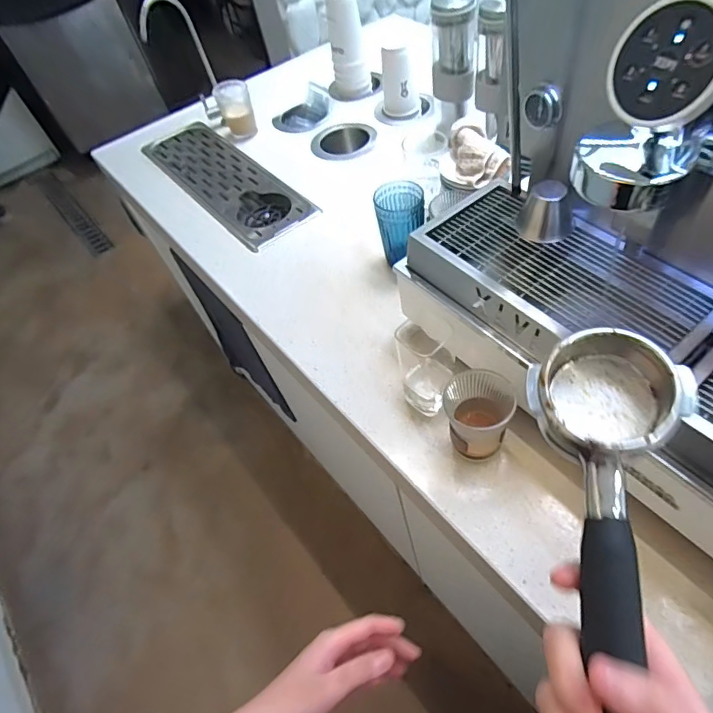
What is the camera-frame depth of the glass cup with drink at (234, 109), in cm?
106.9
